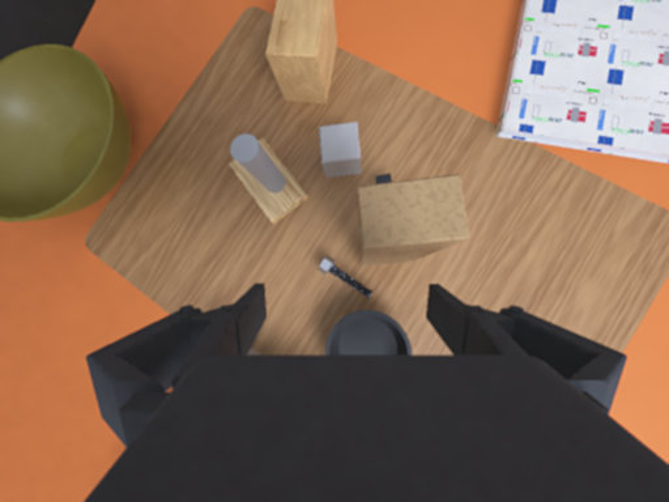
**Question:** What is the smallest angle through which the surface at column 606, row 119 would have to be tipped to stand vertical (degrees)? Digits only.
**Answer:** 90

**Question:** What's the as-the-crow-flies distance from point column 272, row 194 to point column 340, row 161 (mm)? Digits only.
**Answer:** 63

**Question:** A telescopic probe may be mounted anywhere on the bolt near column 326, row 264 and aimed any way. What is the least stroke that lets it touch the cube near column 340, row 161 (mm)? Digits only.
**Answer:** 66

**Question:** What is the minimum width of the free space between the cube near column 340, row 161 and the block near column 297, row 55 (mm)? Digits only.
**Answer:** 40

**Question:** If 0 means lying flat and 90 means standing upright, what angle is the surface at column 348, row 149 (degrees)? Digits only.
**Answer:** 0

